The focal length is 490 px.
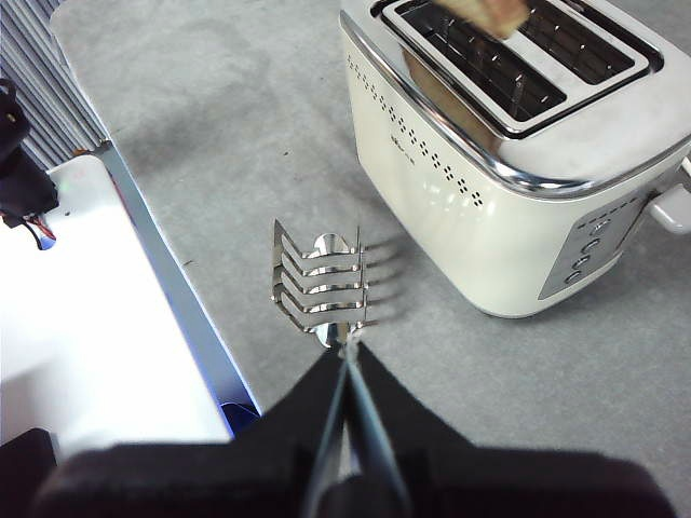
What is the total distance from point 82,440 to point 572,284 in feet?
1.308

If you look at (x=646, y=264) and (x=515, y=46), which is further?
(x=646, y=264)

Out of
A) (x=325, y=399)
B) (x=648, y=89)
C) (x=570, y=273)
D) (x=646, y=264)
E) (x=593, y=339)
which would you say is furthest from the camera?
(x=646, y=264)

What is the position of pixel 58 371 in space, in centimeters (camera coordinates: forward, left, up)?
(41.9, 25.3, -9.8)

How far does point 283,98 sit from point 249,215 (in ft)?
0.554

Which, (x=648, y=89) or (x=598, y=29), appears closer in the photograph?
(x=648, y=89)

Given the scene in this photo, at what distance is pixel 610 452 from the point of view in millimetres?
347

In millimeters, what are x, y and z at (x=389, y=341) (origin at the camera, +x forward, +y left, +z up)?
(407, -29, -71)

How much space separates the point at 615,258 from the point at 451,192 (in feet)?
0.510

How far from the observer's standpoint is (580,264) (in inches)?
13.27

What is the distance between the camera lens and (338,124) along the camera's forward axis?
54.4 centimetres

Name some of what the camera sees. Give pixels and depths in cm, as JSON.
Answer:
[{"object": "rack", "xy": [321, 283], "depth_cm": 44.3}]

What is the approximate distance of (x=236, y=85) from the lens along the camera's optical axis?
0.596m

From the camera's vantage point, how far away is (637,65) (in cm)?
29.1

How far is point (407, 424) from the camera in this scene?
86 millimetres

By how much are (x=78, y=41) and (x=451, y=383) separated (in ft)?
2.213

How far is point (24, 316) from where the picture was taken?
450 millimetres

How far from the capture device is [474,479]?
5.4 cm
